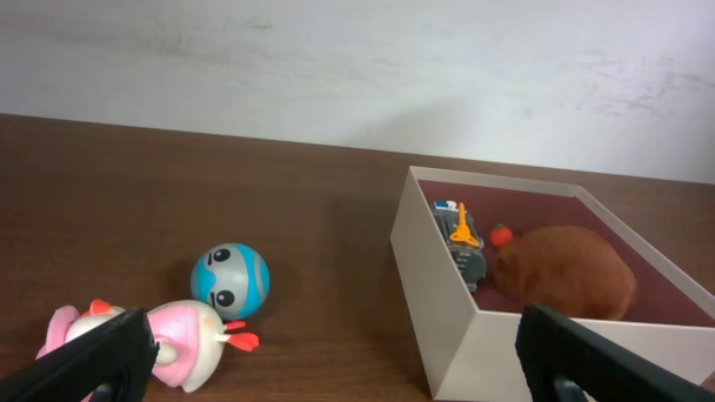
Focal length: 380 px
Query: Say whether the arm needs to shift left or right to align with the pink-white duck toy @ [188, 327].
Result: Left.
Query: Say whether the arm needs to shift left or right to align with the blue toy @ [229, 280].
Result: Left.
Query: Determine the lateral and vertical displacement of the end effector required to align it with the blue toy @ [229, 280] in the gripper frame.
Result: Left 7.8 centimetres, then down 10.4 centimetres.
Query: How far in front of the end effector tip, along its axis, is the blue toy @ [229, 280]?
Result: About 14.4 centimetres.
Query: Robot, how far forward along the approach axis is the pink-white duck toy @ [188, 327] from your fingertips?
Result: About 10.2 centimetres.
